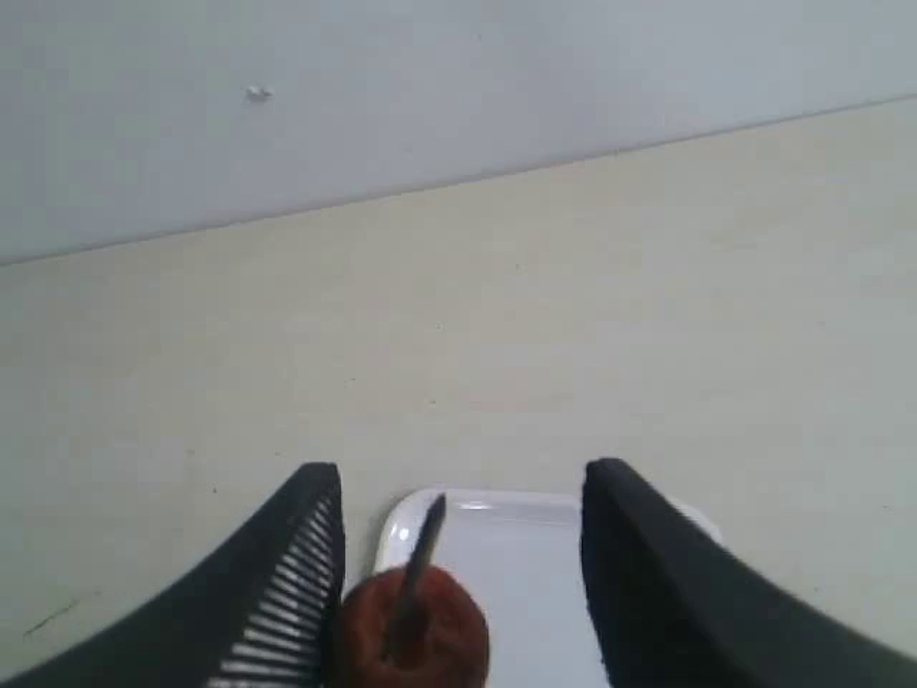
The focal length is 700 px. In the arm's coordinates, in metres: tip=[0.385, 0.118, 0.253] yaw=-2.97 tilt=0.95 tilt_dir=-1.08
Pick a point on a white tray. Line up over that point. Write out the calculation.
White tray: pixel (507, 545)
Going straight down, the gripper lands at: (675, 657)
Offset right in the image ≈ -0.084 m
Offset up in the image ≈ 0.058 m
Image right, in the arm's axes = (cos(yaw), sin(yaw)) = (cos(-2.97), sin(-2.97)) = (-0.985, -0.171)
Image up, in the arm's axes = (-sin(yaw), cos(yaw)) = (0.171, -0.985)
Move = offset right × image right + offset up × image up = -0.084 × (-0.985, -0.171) + 0.058 × (0.171, -0.985) = (0.093, -0.043) m
New position = tip + move = (0.385, 0.118) + (0.093, -0.043) = (0.478, 0.075) m
Distance to move = √(0.093² + (-0.043)²) = 0.102 m
Lined up before the move (within 0.02 m)? 0.102 ≥ 0.02, so no
